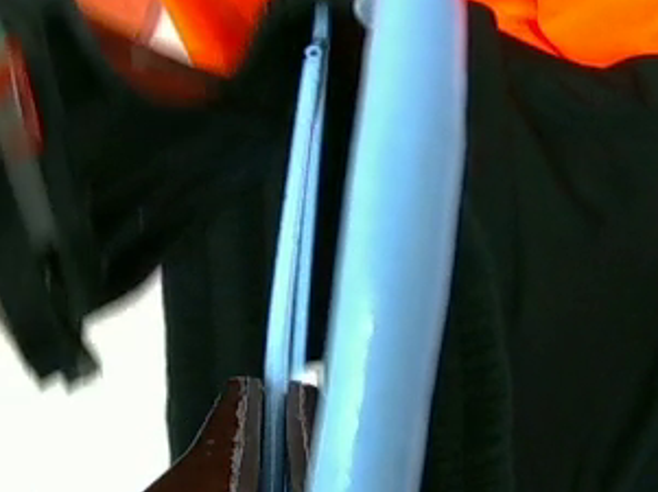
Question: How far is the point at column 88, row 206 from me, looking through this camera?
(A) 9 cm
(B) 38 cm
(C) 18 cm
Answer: (C)

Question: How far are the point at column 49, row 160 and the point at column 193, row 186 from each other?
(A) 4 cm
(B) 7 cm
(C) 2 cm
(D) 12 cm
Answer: (B)

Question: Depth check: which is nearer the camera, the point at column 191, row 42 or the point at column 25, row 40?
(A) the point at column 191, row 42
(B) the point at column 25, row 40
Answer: (B)

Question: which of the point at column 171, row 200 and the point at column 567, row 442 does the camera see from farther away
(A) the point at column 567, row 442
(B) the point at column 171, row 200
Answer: (A)

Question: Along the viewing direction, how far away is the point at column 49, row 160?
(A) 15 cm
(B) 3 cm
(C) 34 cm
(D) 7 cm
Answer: (A)

